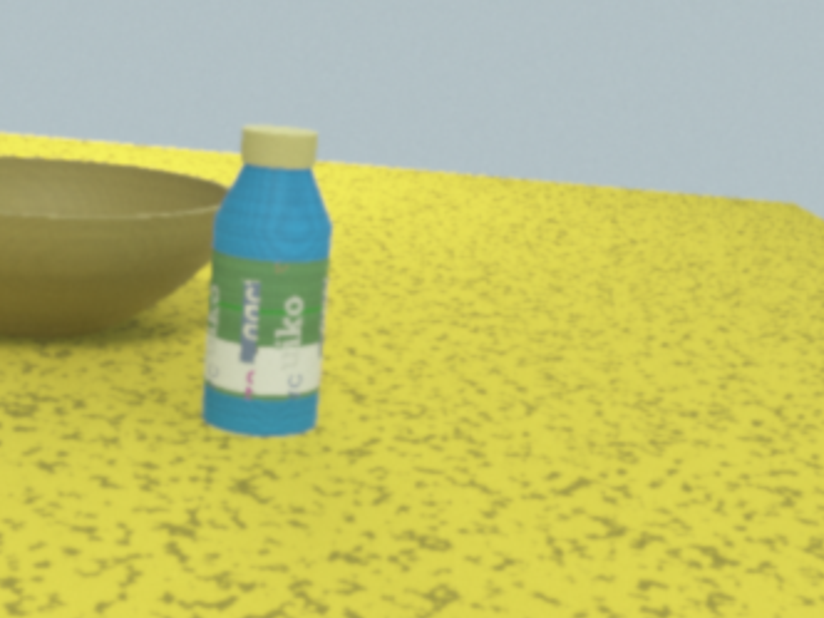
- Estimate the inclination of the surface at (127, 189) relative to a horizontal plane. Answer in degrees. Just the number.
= 73
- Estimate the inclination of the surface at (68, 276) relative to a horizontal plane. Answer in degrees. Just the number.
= 55
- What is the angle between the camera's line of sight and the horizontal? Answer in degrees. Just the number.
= 13
